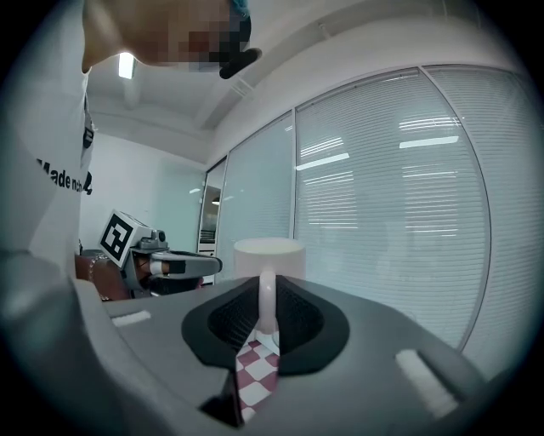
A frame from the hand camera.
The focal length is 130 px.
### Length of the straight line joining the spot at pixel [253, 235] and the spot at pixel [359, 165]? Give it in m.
1.02

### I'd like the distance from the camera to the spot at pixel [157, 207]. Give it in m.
2.00

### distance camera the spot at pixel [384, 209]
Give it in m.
0.55

